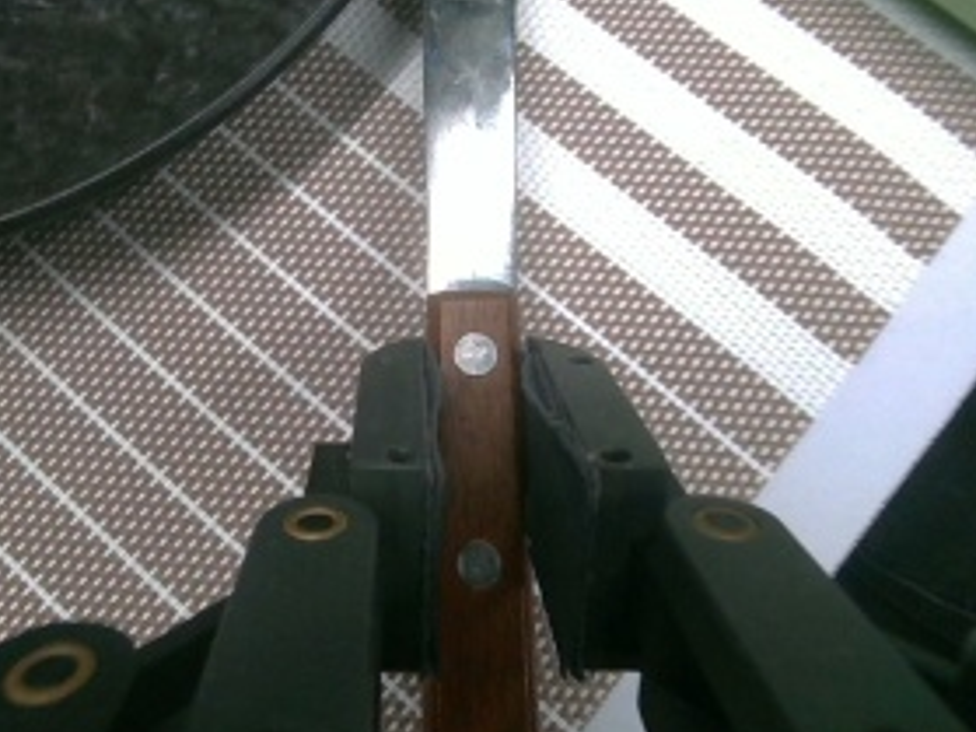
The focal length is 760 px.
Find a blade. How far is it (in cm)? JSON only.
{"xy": [456, 120], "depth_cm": 10.2}
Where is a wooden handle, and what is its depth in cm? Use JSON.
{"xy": [477, 691], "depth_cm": 8.3}
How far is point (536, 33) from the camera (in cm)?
13.7
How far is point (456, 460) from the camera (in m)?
0.09
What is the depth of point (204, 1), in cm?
12.1
